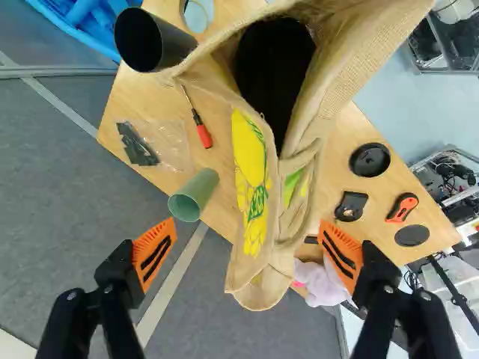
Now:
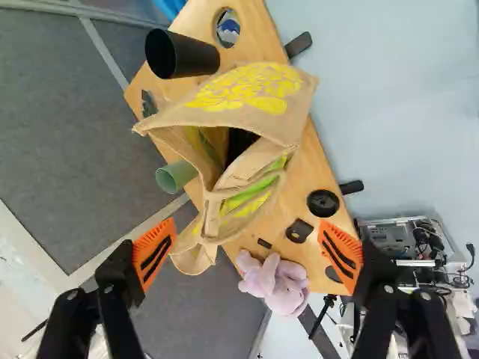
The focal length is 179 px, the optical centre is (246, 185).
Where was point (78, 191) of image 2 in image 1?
[76, 265]
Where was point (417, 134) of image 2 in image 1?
[397, 79]
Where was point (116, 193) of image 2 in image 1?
hidden
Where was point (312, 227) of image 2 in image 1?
[366, 195]
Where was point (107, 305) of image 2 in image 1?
on the gripper
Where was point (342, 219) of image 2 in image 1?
[397, 169]
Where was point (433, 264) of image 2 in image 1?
[478, 188]
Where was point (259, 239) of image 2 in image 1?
[306, 238]
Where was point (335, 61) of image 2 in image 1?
hidden
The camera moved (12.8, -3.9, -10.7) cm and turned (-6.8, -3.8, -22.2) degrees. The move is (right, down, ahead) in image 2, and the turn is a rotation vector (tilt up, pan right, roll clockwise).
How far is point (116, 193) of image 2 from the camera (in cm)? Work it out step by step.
Same point in image 1: hidden, so can't triangulate
Depth: about 64.4 cm
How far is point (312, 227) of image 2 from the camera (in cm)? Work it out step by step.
Same point in image 1: (366, 195)
Lens distortion: small
With the camera's turn undone = (366, 195) rotated by (6.8, 3.8, 22.2) degrees = (373, 223)
Shift in x = 373 - 312 = 61 px
Pixels from centre = 373 - 246 = 127 px
Depth = (focal length * move right - pixels from centre * move ahead) / shift = (179 * 12.8 - 127 * (-10.7)) / 61 = (2291.2 - (-1358.9)) / 61 = 3650.1 / 61 = 59.8 cm
